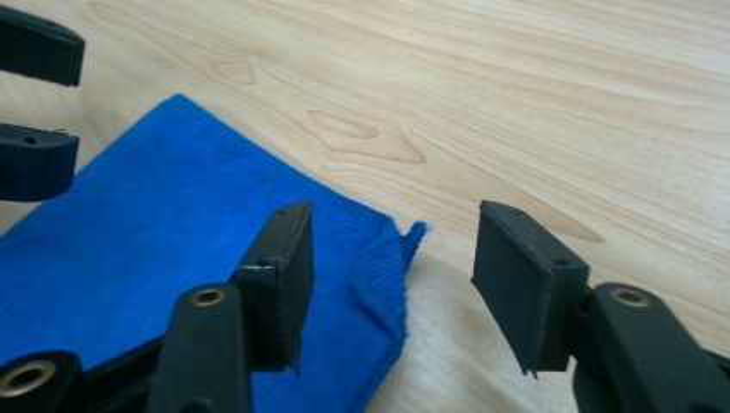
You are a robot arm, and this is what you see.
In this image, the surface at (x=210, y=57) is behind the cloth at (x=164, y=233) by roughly 0.058 m.
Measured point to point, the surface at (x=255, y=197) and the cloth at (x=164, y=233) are 0.040 m apart.
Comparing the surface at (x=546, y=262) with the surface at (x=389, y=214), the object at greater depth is the surface at (x=389, y=214).
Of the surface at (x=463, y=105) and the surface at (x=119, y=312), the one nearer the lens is the surface at (x=119, y=312).
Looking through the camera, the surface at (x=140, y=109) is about 0.192 m away.
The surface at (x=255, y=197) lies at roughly 0.149 m from the camera.
